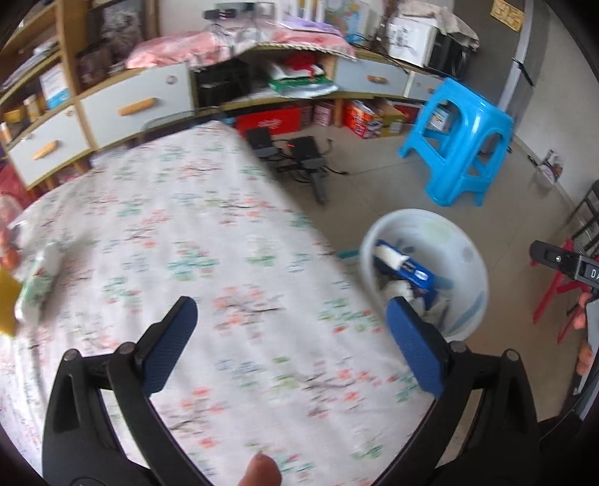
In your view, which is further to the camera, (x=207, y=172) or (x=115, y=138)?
(x=115, y=138)

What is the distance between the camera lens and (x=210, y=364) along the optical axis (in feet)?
0.50

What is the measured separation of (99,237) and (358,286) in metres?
0.30

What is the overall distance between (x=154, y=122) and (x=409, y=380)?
841 millimetres

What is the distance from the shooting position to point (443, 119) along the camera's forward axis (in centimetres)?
118.3

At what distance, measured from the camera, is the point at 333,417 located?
13.3 centimetres

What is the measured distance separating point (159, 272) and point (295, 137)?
0.88 m

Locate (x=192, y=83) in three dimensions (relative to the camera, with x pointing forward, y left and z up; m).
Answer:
(0.555, 0.304, 0.476)

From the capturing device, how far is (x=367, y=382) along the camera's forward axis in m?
0.15

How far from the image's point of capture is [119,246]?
207 millimetres

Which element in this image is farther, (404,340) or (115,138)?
(115,138)

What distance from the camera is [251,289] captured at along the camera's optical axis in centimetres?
19.6

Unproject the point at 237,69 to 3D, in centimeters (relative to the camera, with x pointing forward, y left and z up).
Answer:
(59.9, 17.4, 54.8)

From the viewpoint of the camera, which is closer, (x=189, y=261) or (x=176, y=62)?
(x=189, y=261)

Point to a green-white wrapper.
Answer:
(37, 288)

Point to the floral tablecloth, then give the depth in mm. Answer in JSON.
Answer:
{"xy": [210, 239], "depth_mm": 223}

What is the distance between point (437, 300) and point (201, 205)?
0.38m

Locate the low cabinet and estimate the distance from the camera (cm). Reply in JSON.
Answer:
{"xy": [112, 108], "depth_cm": 46.4}

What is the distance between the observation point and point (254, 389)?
0.14 metres

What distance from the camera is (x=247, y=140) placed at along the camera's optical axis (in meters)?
0.68
